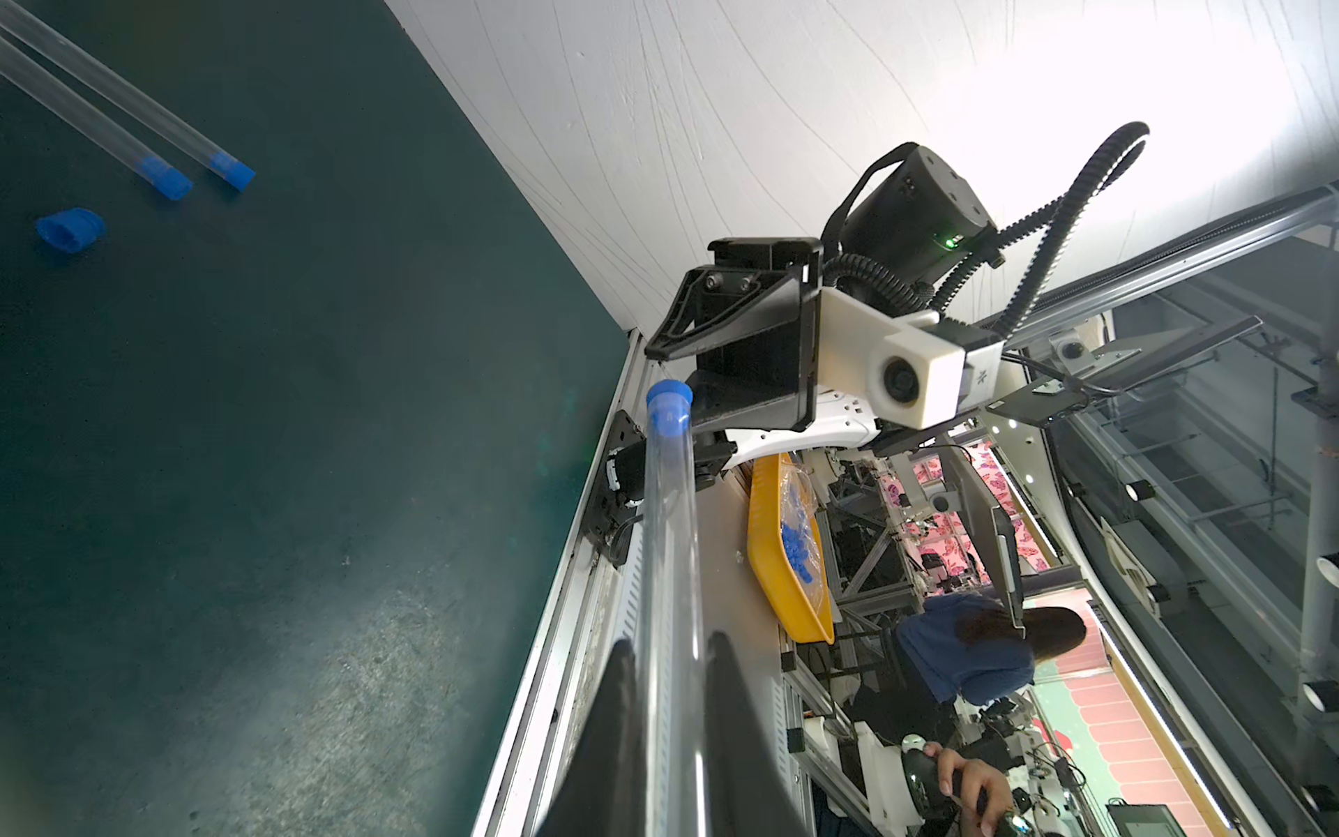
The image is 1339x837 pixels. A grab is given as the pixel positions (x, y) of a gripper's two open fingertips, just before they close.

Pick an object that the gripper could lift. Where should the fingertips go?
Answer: [[123, 181], [183, 165]]

